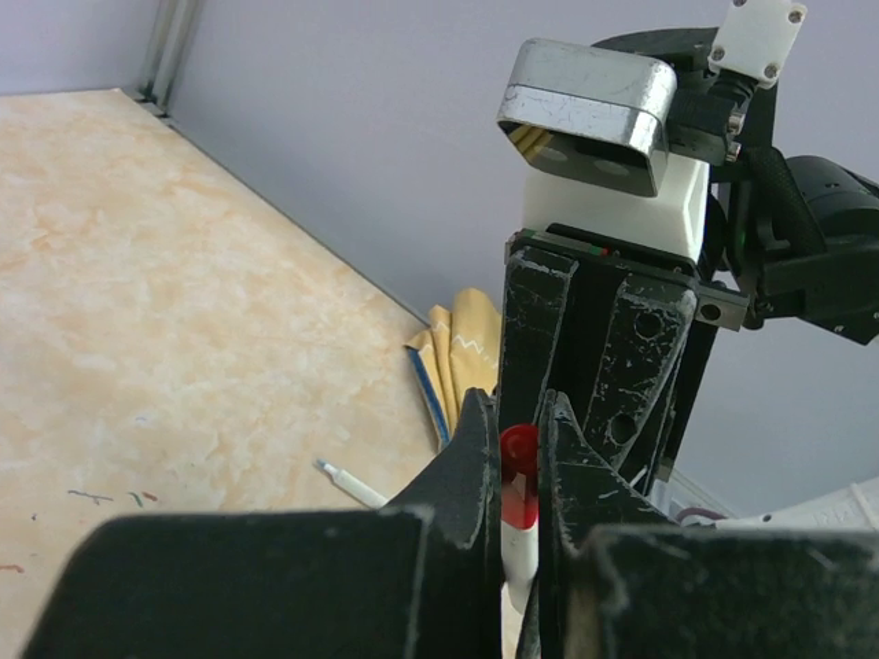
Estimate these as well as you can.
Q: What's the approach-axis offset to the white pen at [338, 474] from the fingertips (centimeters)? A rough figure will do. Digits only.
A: 14
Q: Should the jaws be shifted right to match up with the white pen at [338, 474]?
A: No
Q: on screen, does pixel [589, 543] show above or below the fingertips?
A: Below
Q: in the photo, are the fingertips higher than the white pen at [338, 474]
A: Yes
